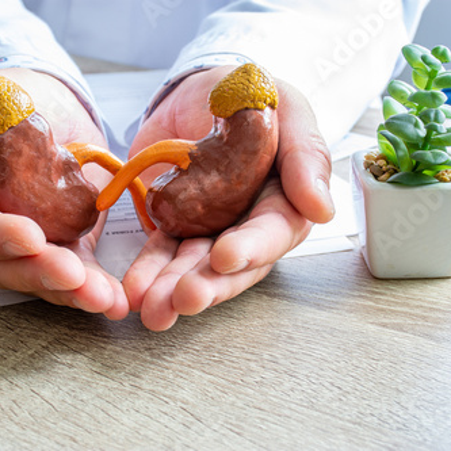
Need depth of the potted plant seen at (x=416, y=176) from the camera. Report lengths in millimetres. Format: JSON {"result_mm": 597}
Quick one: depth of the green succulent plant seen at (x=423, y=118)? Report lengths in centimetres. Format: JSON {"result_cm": 57.8}
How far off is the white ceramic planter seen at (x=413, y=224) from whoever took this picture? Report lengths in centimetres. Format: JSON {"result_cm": 60.4}
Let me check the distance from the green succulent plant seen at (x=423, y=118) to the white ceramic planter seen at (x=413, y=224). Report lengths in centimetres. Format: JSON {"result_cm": 6.2}
